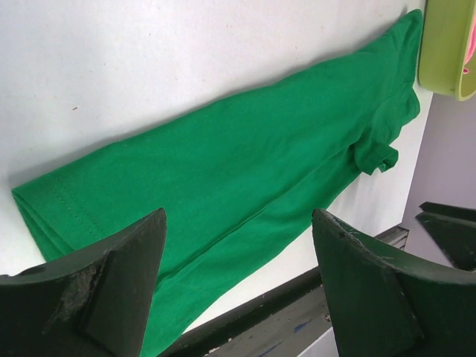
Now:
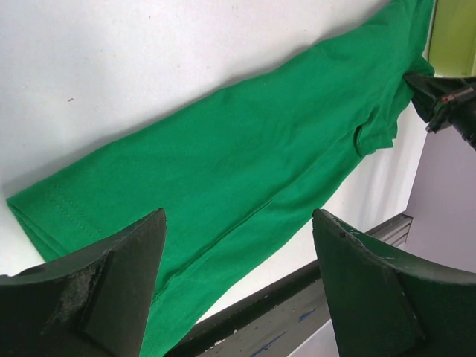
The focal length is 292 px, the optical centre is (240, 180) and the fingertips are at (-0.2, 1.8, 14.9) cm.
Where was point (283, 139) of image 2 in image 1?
[277, 151]
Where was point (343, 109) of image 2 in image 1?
[335, 125]
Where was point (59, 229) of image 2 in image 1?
[59, 221]
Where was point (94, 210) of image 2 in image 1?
[93, 206]
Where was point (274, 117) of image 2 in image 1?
[269, 129]
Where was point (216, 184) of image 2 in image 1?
[210, 191]
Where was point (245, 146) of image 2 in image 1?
[239, 155]
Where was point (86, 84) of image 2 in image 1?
[90, 94]
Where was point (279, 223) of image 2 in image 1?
[271, 234]
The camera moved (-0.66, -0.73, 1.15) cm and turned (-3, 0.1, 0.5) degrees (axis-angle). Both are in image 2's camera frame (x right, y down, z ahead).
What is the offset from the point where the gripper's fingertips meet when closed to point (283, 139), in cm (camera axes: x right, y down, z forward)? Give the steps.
In image 1: (277, 151)
Lens distortion: small
With the camera's turn undone = (277, 151) rotated by (3, -0.1, -0.5) degrees = (276, 135)
Shift in x = 276 - 283 = -7 px, too small to triangulate
Depth ≈ 30.1 cm
Right of the camera = (x - centre x) * depth / focal length = (283 - 240) * 30.1 / 292 = 4.4 cm
Down from the camera = (y - centre y) * depth / focal length = (139 - 180) * 30.1 / 292 = -4.2 cm
From the fingertips = (right, down, depth) - fingertips = (4.4, -4.2, 30.1) - (-0.2, 1.8, 14.9) = (4.6, -6.0, 15.2) cm
Would the fingertips close on that exact spot? no
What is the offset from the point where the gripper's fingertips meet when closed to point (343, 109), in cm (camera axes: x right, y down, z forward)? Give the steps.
In image 1: (335, 125)
Lens distortion: small
With the camera's turn undone = (335, 125) rotated by (3, -0.1, -0.5) degrees = (335, 108)
Shift in x = 335 - 343 = -8 px, too small to triangulate
Depth ≈ 34.9 cm
Right of the camera = (x - centre x) * depth / focal length = (343 - 240) * 34.9 / 292 = 12.3 cm
Down from the camera = (y - centre y) * depth / focal length = (109 - 180) * 34.9 / 292 = -8.5 cm
From the fingertips = (right, down, depth) - fingertips = (12.3, -8.5, 34.9) - (-0.2, 1.8, 14.9) = (12.5, -10.3, 20.0) cm
Would the fingertips close on that exact spot? no
